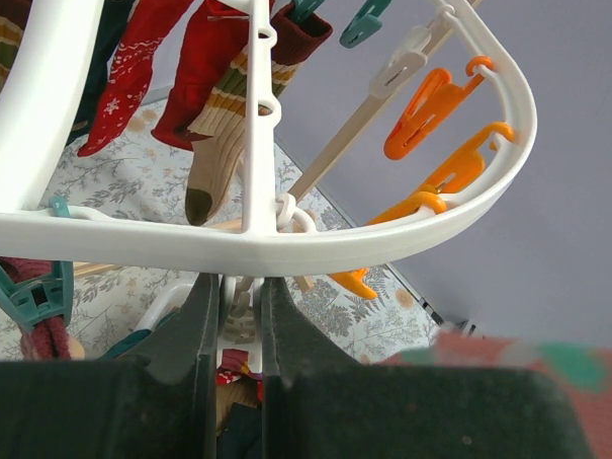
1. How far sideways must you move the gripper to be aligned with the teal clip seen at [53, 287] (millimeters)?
Left: 59 millimetres
